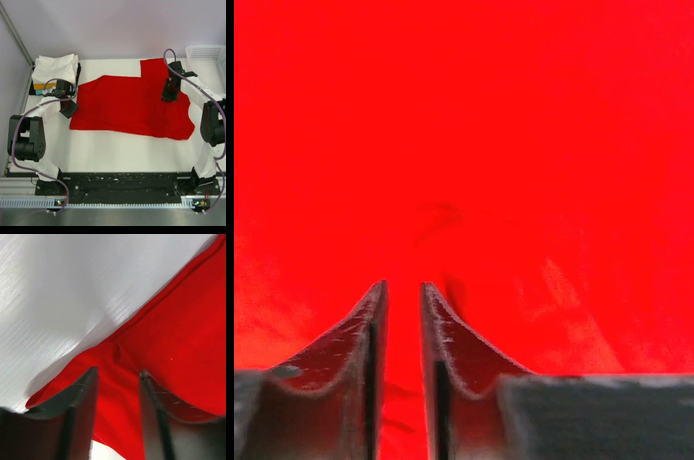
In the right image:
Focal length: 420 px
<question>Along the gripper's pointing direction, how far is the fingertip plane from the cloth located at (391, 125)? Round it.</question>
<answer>3 inches</answer>
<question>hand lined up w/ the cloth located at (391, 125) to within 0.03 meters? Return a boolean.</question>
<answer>true</answer>
